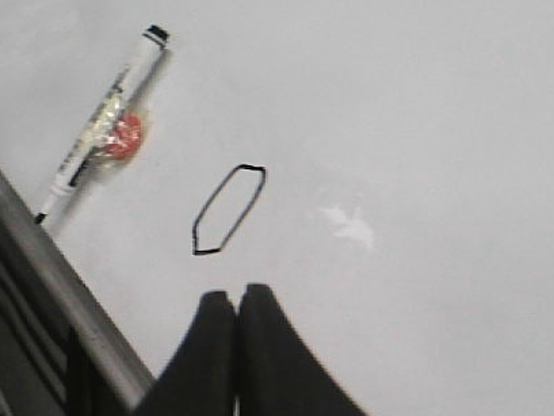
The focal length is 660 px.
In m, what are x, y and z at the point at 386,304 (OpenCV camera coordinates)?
(0.046, 0.040, 0.289)

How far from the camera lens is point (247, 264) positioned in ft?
1.094

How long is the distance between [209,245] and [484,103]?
153mm

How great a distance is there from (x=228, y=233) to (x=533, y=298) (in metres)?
0.149

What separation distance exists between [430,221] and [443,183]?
0.057ft

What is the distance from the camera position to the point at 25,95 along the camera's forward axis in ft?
1.563

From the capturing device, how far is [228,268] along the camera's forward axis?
339mm

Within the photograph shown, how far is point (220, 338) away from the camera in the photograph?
0.095 m

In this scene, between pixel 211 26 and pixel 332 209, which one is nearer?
pixel 332 209

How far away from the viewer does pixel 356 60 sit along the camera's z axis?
327 millimetres

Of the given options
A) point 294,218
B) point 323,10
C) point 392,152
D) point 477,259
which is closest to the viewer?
point 477,259

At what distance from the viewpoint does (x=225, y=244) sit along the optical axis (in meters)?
0.344

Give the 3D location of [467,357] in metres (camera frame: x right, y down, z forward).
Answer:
(0.073, 0.057, 0.266)

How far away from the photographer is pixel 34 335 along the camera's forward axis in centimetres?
60.6

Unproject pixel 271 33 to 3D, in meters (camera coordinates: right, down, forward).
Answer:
(-0.003, -0.097, 0.362)

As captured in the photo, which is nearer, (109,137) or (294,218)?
(294,218)

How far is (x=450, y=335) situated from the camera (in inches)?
10.71

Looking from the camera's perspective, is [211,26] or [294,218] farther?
[211,26]

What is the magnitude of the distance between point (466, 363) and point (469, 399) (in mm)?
13

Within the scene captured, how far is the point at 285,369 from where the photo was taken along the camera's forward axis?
0.087 metres

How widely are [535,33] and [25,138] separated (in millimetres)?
340

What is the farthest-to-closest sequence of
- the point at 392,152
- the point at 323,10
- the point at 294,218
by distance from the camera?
the point at 323,10, the point at 294,218, the point at 392,152

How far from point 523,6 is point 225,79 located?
16.0 cm
